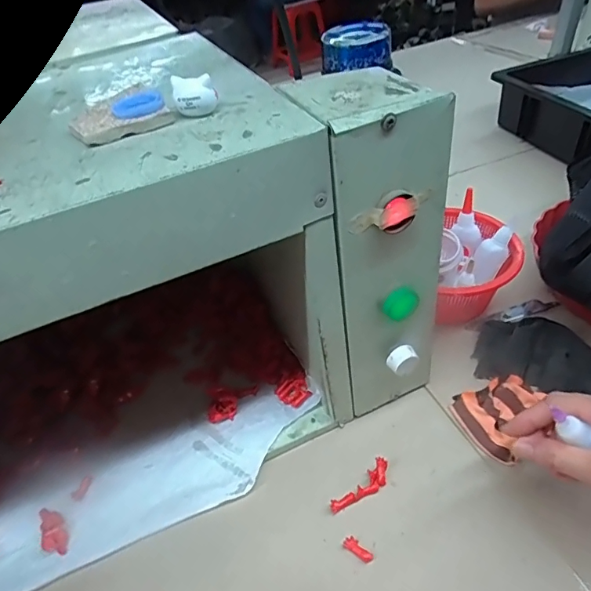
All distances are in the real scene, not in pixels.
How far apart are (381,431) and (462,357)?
121 mm

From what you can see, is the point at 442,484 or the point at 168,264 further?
the point at 442,484

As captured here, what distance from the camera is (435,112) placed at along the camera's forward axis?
10.74 inches

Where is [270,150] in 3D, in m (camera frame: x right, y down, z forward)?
(-0.014, -0.078, 0.245)

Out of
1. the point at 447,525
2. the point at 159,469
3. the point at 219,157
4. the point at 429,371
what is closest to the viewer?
the point at 219,157

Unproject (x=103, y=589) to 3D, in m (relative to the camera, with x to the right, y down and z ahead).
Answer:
(-0.149, 0.228, 0.356)

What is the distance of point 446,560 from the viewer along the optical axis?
35.6 centimetres

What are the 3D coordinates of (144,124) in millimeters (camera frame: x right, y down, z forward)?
(-88, -100, 268)

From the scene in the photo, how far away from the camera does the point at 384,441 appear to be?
0.423 metres

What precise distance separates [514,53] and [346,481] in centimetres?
113.5

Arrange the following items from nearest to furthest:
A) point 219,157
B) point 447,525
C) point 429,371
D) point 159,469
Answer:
point 219,157
point 447,525
point 159,469
point 429,371

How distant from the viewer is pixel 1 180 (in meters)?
0.244

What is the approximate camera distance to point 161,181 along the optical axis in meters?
0.231

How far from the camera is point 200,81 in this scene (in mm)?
269

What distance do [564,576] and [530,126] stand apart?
26.27 inches

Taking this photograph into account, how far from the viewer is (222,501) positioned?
39.2 cm

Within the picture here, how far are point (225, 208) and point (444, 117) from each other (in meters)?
0.144

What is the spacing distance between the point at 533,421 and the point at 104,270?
31.8cm

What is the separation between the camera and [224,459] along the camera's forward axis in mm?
414

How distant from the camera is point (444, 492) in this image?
1.268ft

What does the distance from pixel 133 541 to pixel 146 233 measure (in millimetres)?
274

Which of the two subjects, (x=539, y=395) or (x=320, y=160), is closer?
(x=320, y=160)

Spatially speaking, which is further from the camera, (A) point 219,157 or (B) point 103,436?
(B) point 103,436
